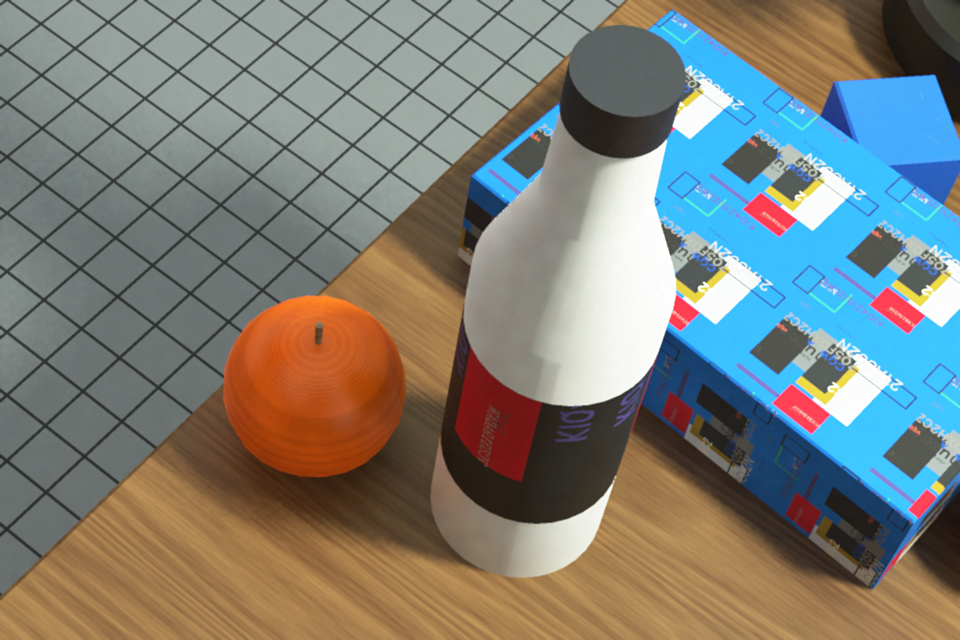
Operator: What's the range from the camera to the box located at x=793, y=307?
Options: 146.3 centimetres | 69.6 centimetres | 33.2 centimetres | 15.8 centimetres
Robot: 69.6 centimetres
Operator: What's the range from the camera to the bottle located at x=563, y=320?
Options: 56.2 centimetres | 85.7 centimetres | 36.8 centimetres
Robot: 56.2 centimetres
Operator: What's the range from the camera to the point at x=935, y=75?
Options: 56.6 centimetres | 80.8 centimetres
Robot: 80.8 centimetres
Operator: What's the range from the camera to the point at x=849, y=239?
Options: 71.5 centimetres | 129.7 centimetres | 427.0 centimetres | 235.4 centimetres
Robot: 71.5 centimetres
